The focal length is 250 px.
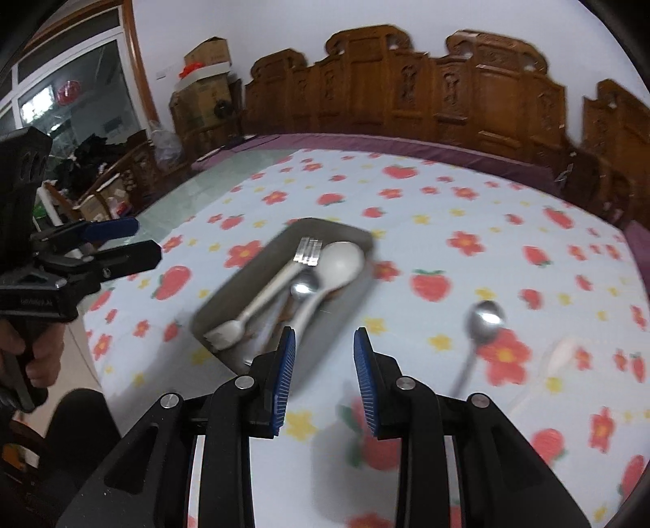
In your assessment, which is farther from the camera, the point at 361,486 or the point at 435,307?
the point at 435,307

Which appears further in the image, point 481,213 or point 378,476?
point 481,213

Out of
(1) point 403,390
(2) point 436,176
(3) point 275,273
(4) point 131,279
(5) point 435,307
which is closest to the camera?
(1) point 403,390

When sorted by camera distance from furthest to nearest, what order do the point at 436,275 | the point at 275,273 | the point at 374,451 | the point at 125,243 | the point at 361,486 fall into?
the point at 125,243 > the point at 275,273 > the point at 436,275 > the point at 374,451 > the point at 361,486

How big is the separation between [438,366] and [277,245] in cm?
23.6

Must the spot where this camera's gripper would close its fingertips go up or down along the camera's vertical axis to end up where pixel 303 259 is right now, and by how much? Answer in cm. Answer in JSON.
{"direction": "up", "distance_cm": 5.4}

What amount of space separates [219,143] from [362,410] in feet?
6.504

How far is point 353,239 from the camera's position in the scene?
1.003 ft

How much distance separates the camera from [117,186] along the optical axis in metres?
1.097

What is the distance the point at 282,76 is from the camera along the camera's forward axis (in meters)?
1.304

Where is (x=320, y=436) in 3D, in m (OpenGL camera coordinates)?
(-0.003, -0.141, -0.185)

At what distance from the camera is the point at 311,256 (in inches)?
12.52

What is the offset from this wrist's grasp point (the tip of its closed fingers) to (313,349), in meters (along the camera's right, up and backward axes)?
(-0.011, -0.031, -0.085)

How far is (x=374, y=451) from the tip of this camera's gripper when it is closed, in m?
0.125

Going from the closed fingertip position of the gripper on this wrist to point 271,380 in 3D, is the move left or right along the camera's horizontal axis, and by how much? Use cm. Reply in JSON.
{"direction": "left", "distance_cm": 2.0}

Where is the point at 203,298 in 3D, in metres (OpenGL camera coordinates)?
(-0.173, -0.035, -0.330)

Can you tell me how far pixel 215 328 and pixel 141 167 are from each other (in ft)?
4.404

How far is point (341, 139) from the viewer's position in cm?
118.3

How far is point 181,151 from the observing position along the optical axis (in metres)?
1.512

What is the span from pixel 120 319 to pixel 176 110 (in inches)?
77.55

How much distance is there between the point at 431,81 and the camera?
0.869 meters

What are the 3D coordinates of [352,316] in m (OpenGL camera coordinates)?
(0.032, -0.047, -0.272)

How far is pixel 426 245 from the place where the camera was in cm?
33.6

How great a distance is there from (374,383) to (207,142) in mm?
1985

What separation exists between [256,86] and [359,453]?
6.896ft

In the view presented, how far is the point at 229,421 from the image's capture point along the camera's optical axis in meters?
0.061

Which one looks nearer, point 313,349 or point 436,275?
point 313,349
